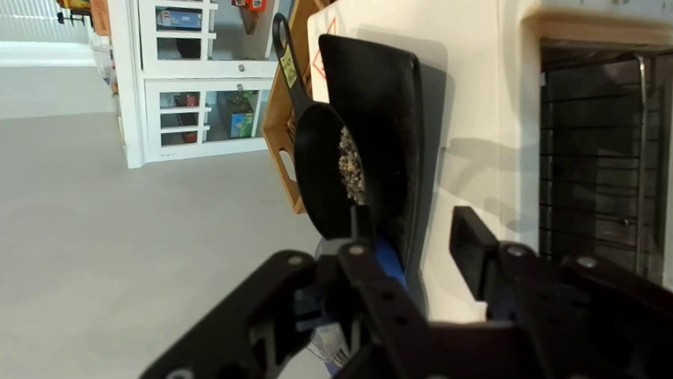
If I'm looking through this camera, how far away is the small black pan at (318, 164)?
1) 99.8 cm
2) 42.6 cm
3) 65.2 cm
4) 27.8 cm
4)

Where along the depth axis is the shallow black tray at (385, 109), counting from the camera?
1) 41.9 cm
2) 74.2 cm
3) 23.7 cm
3)

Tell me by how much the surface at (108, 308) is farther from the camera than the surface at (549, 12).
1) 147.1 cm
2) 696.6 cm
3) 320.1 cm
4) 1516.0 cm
1)

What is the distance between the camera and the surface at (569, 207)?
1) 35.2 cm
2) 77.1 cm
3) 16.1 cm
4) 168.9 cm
1)

